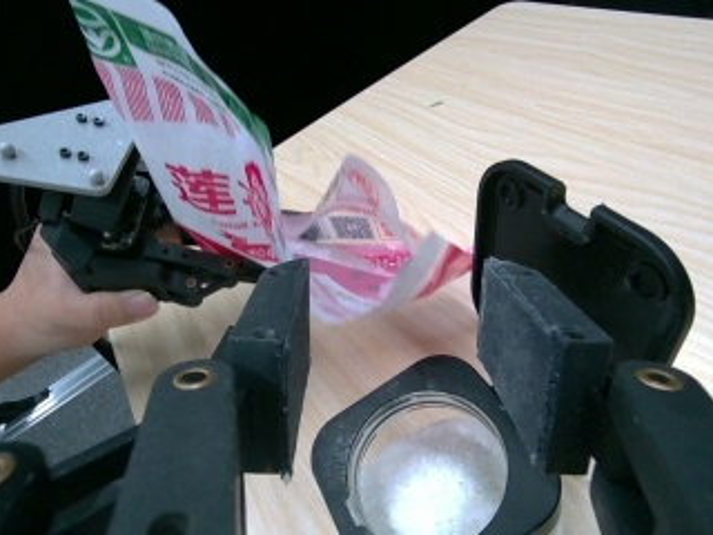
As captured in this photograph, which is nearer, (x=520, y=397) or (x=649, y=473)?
(x=649, y=473)

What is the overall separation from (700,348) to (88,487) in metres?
0.281

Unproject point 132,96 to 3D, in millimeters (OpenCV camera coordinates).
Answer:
(-75, -57, 162)

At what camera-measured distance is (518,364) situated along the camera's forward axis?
86mm

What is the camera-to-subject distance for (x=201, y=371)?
0.229 feet

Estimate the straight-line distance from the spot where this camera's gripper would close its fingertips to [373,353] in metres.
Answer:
0.204

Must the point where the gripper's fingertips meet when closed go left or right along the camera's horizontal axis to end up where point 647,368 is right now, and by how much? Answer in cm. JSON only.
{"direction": "right", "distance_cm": 3.4}

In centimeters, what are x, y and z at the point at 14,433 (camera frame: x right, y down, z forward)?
(-89.9, 43.7, 125.7)

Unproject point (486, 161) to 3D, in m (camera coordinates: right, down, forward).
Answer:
(0.109, -0.089, 0.406)

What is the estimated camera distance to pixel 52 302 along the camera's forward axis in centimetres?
25.5

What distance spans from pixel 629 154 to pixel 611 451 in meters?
0.352

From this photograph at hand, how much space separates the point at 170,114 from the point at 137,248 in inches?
3.96

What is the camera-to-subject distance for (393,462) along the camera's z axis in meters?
0.179

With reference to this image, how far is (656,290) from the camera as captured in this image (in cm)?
11.2

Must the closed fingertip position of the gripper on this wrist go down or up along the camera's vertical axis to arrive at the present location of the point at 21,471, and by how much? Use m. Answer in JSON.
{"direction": "down", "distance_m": 0.017}

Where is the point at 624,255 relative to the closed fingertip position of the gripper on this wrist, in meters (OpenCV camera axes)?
(0.056, -0.009, 0.004)

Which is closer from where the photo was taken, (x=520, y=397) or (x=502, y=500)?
(x=520, y=397)

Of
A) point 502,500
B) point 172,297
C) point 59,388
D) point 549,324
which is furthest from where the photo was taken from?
point 59,388

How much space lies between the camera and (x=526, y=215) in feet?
0.477

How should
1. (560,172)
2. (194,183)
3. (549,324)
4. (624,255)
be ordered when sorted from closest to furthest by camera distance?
(549,324) < (624,255) < (194,183) < (560,172)

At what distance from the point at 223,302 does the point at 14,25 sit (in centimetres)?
50.3

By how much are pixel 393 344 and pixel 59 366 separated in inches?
55.51

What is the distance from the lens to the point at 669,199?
31.9 cm

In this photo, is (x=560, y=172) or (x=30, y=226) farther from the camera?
(x=560, y=172)

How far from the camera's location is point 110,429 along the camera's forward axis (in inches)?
46.20

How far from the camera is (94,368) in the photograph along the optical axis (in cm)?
133.2

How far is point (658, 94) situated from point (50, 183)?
1.431ft
